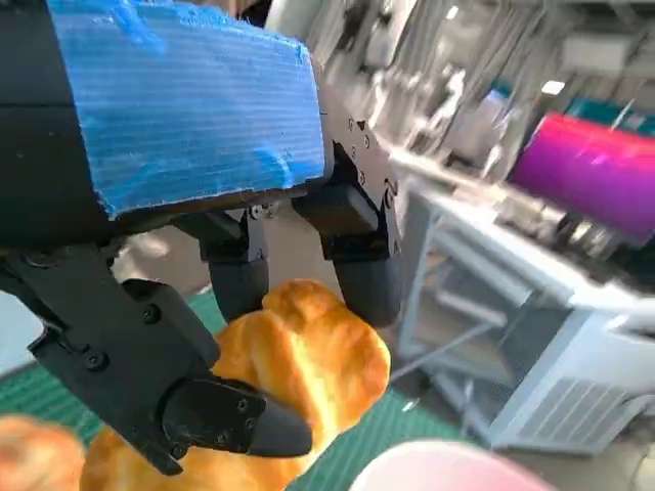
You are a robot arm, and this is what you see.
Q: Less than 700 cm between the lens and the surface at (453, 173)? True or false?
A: True.
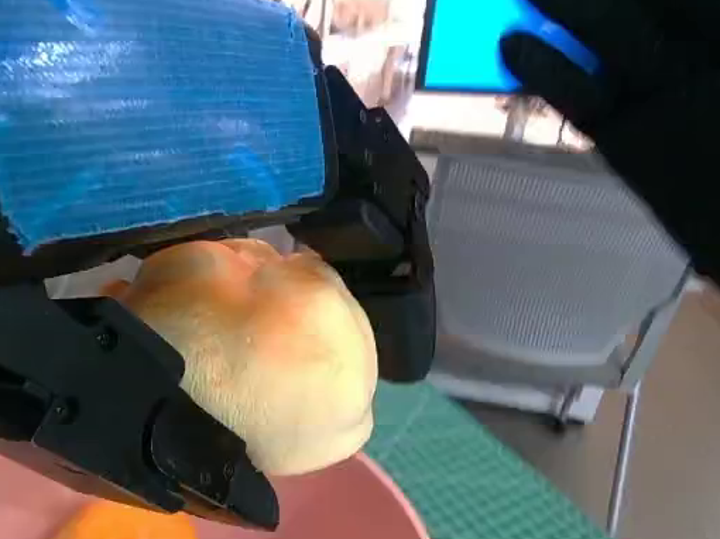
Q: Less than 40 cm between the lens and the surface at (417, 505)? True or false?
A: True.
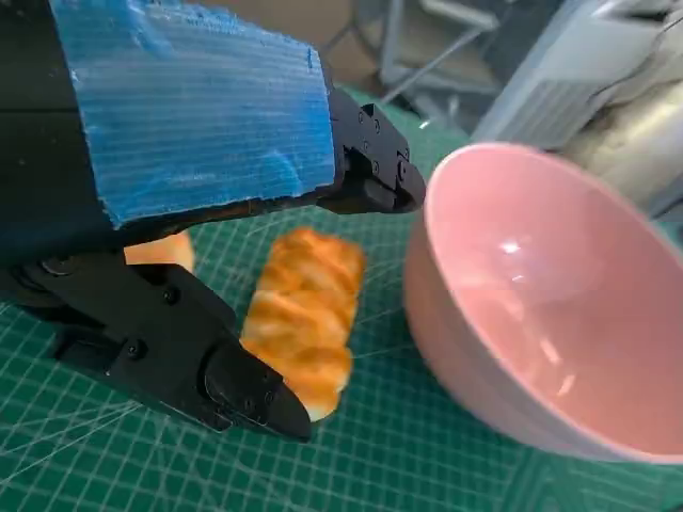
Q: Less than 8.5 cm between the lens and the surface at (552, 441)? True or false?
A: False.
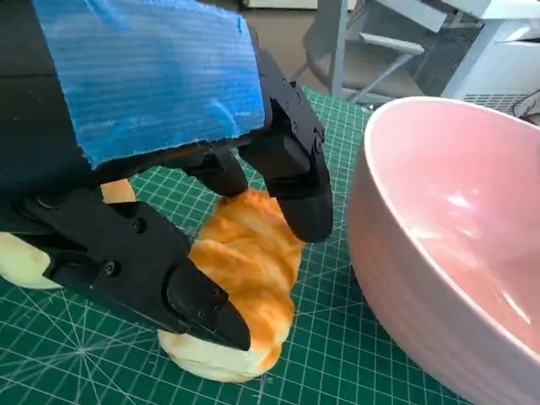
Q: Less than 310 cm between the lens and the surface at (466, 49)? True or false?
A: True.
